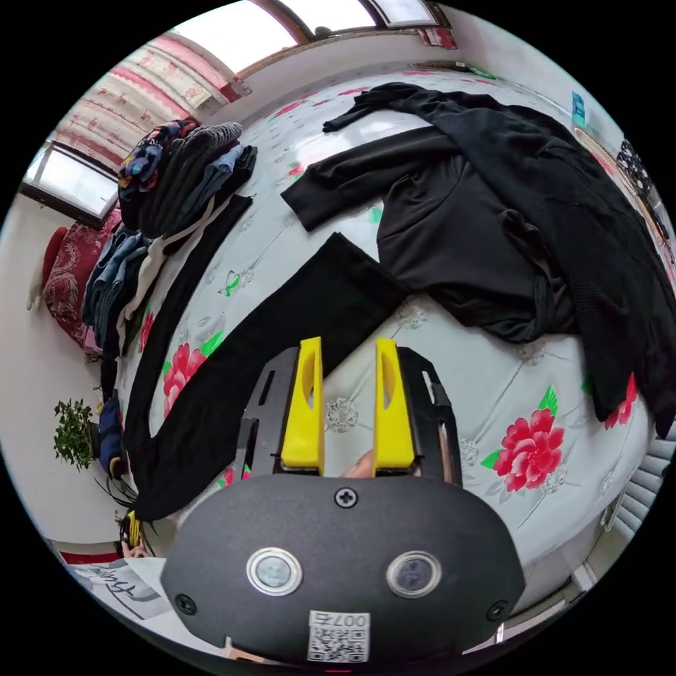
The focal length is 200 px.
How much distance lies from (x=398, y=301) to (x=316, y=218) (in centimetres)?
16.9

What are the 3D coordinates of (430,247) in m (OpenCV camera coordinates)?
(0.098, -0.099, 0.179)

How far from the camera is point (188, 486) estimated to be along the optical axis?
24.6 centimetres

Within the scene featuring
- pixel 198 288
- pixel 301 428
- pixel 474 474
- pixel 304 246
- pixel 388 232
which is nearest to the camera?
pixel 301 428

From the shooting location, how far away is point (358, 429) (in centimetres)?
17.8

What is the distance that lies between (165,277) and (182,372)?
1.329ft

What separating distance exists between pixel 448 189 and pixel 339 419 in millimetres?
309

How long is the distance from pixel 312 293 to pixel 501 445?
250 millimetres

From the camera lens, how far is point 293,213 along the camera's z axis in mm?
279

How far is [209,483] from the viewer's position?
0.23m

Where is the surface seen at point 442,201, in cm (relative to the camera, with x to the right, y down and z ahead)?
(13.0, -17.4, 18.5)

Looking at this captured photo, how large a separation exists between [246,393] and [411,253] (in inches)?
9.98

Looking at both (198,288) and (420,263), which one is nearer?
(420,263)

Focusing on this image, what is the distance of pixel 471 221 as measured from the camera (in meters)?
0.17

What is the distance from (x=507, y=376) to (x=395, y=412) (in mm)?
149

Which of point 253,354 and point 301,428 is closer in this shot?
point 301,428

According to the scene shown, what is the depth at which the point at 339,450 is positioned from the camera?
0.587ft

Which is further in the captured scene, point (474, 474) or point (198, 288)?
point (198, 288)

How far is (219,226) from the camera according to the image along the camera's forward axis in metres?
0.36

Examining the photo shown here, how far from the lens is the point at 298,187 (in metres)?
0.26

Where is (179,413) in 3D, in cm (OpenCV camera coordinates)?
(-28.5, 12.8, 27.7)

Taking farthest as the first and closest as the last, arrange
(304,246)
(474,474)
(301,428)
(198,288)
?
(198,288)
(304,246)
(474,474)
(301,428)

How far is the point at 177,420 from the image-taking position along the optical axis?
27.8 cm
